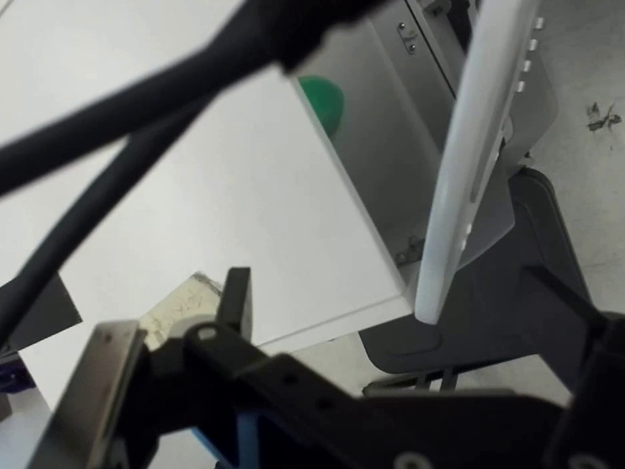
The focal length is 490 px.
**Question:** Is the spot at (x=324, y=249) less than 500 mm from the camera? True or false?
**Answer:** True

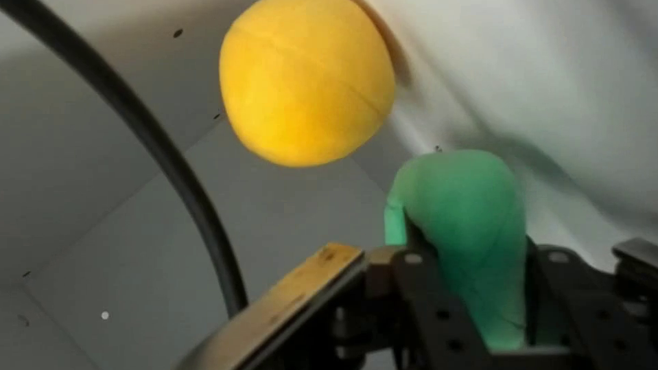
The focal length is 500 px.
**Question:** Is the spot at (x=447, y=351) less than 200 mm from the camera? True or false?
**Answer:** True

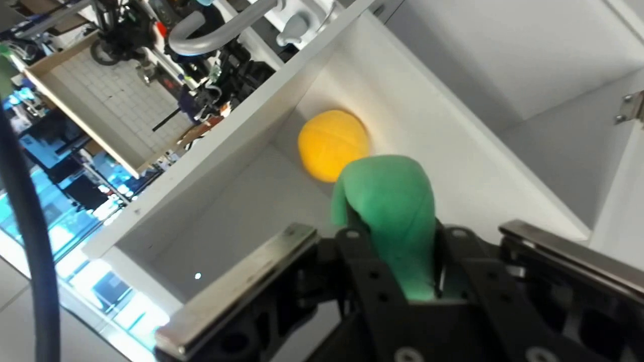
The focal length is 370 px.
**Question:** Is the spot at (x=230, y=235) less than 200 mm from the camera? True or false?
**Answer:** False

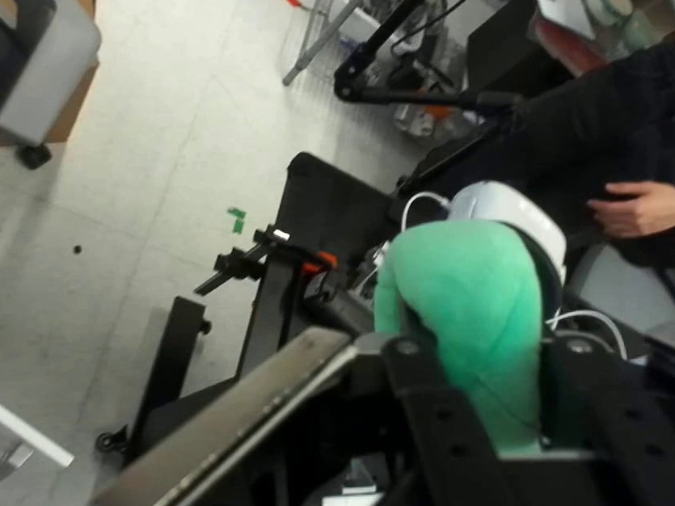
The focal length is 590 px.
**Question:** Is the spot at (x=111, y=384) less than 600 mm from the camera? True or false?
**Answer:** False

